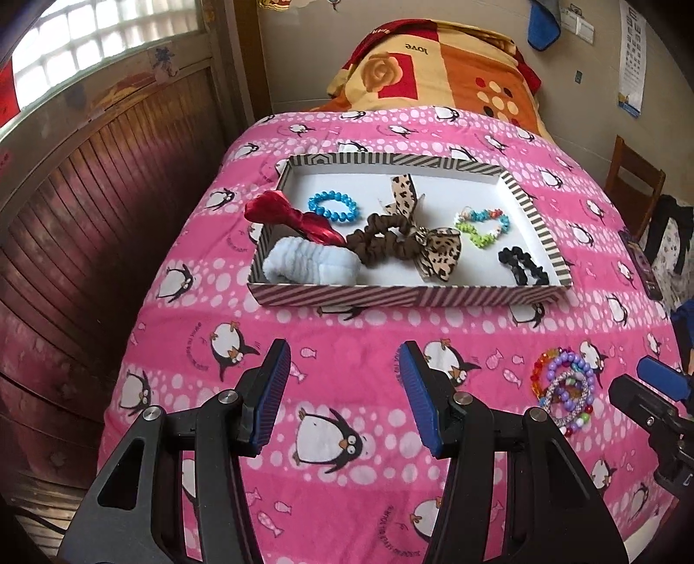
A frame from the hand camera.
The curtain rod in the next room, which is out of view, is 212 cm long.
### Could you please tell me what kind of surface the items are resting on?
A pink penguin-print cloth.

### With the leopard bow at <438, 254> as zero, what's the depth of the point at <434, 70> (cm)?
about 20.1 centimeters

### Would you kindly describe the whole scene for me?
A shallow tray with a striped rim sits on pink fabric printed with penguins, holding hair accessories and beaded bracelets. More colourful bracelets lie on the fabric to the right, and black gripper jaws reach in from the bottom. Behind the tray is a folded orange, yellow and red patterned cloth, with a wooden panel and a window on the left.

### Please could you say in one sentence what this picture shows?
The picture shows black robotic grippers in front of an open tray of hair accessories and bracelets on penguin-patterned fabric.

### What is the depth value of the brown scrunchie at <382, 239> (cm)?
about 26.5 centimeters

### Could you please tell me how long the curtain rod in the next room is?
The curtain rod is 212 cm long.

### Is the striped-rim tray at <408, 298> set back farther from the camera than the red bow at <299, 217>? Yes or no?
no

